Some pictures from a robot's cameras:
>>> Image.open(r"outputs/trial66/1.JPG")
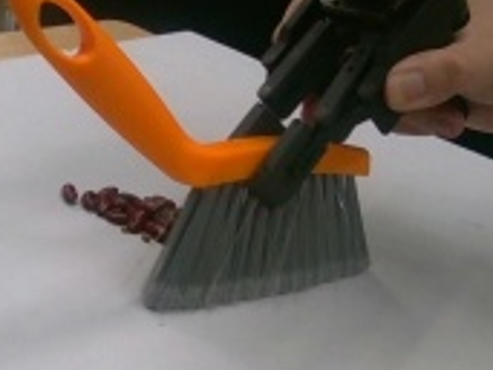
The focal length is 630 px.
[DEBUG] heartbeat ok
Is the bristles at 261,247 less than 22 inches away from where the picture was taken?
yes
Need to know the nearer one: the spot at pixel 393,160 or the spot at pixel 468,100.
the spot at pixel 468,100
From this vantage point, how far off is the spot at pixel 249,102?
~23.0 inches
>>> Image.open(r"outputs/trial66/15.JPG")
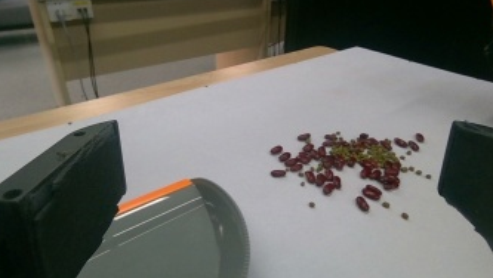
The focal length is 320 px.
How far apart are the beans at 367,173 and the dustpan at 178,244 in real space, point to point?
~7.4 inches
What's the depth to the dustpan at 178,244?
~9.3 inches
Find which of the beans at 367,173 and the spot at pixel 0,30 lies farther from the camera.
the spot at pixel 0,30
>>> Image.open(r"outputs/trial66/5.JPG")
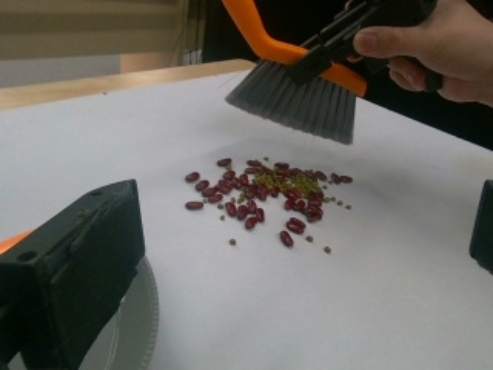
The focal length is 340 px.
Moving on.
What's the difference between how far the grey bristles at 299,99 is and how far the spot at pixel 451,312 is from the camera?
~4.0 inches
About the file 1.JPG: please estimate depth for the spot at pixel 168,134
~10.4 inches
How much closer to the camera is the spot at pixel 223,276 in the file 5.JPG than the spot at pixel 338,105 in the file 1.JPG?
2.4 inches
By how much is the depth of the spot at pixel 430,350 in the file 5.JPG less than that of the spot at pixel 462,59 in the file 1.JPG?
3.7 inches
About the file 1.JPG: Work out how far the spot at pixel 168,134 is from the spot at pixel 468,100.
~6.9 inches
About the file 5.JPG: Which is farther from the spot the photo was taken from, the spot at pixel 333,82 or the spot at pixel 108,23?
the spot at pixel 108,23
